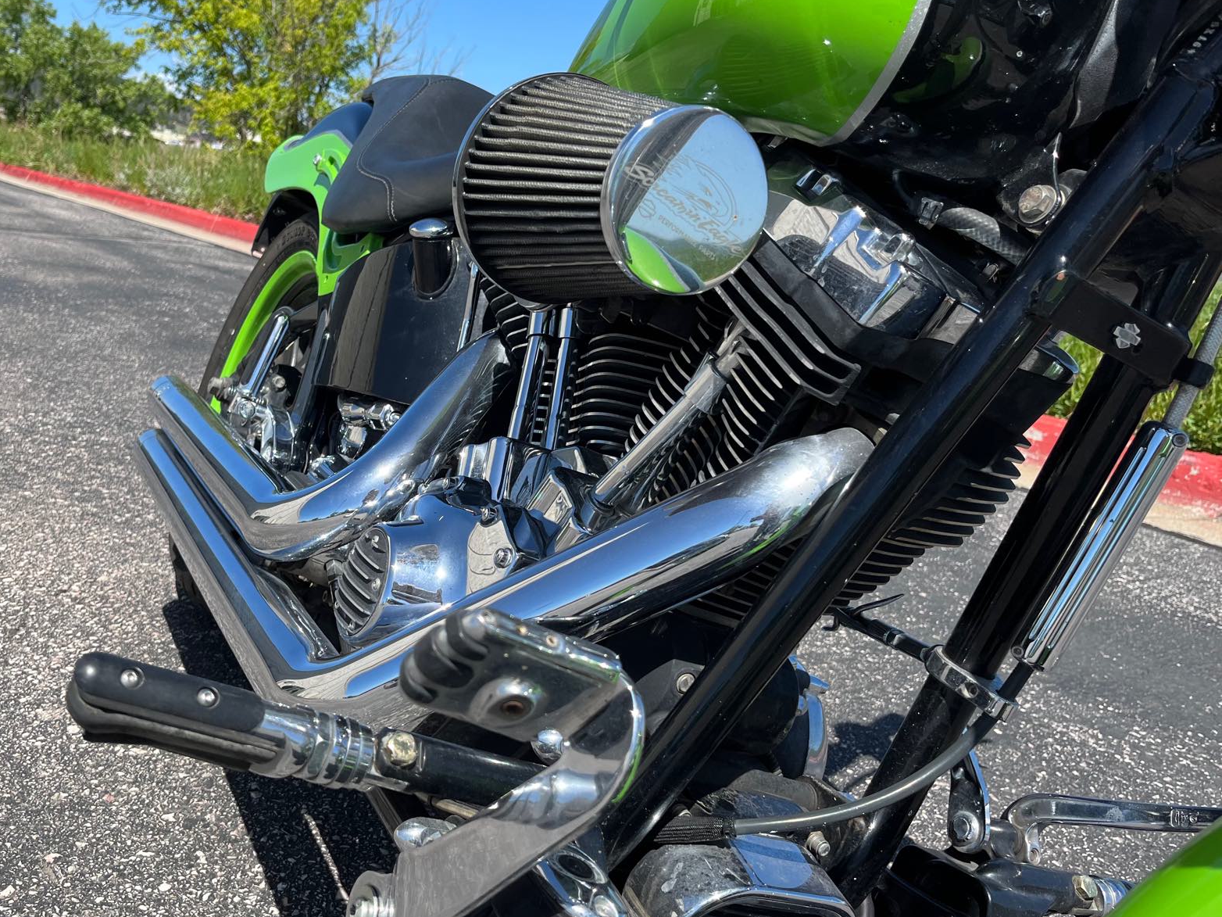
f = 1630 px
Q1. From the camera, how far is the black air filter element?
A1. 90.6 centimetres

